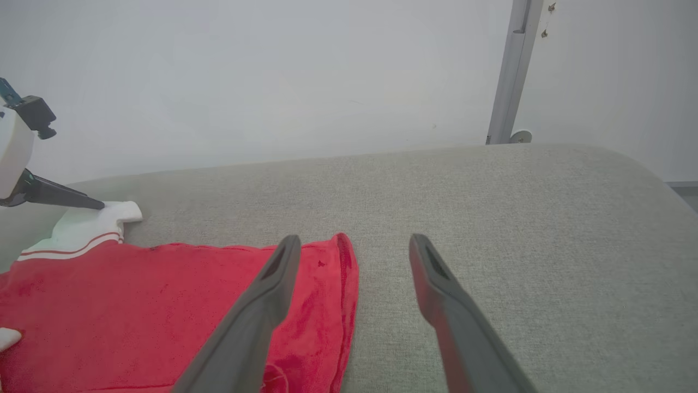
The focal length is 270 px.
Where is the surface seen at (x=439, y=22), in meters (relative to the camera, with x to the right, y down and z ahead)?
(0.144, -0.275, 0.418)

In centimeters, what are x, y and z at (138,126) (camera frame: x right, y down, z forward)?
(-45.6, -15.2, 57.2)

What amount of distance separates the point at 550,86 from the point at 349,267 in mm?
592

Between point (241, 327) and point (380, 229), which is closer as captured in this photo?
point (241, 327)

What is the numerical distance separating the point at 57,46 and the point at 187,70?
0.818 feet

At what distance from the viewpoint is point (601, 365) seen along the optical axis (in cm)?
17.0

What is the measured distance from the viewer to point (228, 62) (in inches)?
18.83

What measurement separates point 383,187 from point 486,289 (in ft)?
0.51

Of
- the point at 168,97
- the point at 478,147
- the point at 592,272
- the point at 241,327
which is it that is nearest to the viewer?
the point at 241,327

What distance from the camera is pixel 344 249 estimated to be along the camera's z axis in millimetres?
253

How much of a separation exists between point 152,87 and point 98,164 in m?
0.30

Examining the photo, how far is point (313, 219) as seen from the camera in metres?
0.30

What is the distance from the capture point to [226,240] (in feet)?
0.96

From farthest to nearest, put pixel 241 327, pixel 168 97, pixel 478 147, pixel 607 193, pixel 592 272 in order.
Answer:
pixel 168 97 → pixel 478 147 → pixel 607 193 → pixel 592 272 → pixel 241 327

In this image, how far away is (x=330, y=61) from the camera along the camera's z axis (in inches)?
18.40

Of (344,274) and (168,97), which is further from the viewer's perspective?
(168,97)

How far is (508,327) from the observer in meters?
0.20

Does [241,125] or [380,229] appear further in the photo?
[241,125]

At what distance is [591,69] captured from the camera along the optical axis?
51.4 centimetres

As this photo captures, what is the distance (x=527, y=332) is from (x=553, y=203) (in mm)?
154

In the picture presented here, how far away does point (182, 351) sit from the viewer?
0.21m

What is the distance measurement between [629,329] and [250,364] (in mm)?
261

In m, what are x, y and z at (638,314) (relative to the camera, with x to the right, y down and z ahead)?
(0.217, 0.088, 0.190)
